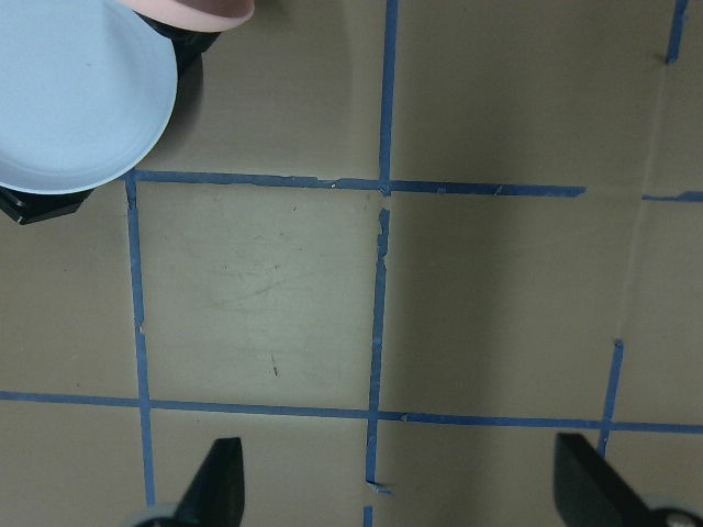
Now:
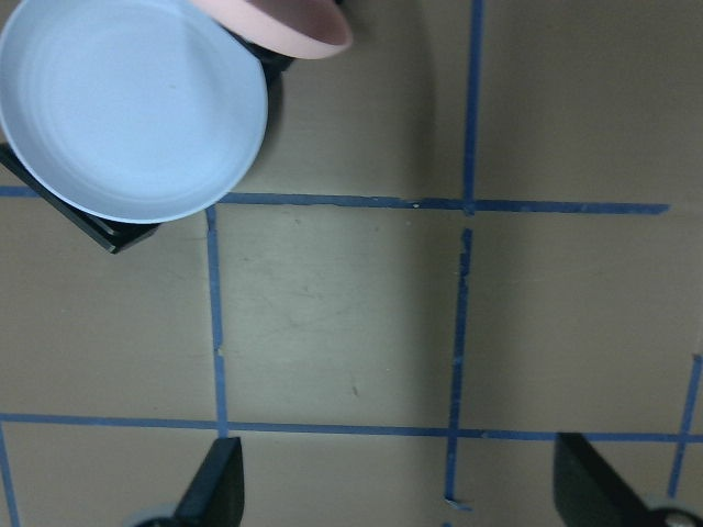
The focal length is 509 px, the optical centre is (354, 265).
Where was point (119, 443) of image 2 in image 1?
[43, 419]
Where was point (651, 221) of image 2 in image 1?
[565, 205]
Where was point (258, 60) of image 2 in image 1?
[169, 39]
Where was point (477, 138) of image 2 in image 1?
[391, 120]
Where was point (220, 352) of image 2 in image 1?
[141, 330]
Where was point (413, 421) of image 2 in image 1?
[333, 402]
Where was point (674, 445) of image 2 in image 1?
[598, 432]
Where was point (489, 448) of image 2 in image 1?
[411, 432]
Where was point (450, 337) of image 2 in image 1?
[370, 319]
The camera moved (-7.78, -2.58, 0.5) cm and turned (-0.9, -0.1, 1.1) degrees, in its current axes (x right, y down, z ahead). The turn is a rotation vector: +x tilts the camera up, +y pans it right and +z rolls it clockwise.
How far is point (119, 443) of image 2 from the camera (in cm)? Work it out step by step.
Same point in image 1: (43, 419)
Lens distortion: small
Without the rotation = (43, 419) rotated by (0.9, 0.1, -1.1) degrees = (49, 416)
Shift in x = 49 - 119 = -70 px
Pixels from centre = 49 - 354 = -305 px
Depth = (focal length · move right - pixels from centre · move ahead) / shift = (509 · (-7.78) - (-305) · 0.5) / (-70) = (-3960.02 - (-152.5)) / (-70) = -3807.52 / (-70) = 54.4 cm
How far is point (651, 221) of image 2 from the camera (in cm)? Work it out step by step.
Same point in image 1: (565, 205)
Lens distortion: small
Without the rotation = (565, 205) rotated by (0.9, 0.1, -1.1) degrees = (565, 193)
Shift in x = 565 - 651 = -86 px
Pixels from centre = 565 - 354 = 211 px
Depth = (focal length · move right - pixels from centre · move ahead) / shift = (509 · (-7.78) - 211 · 0.5) / (-86) = (-3960.02 - 105.5) / (-86) = -4065.52 / (-86) = 47.3 cm
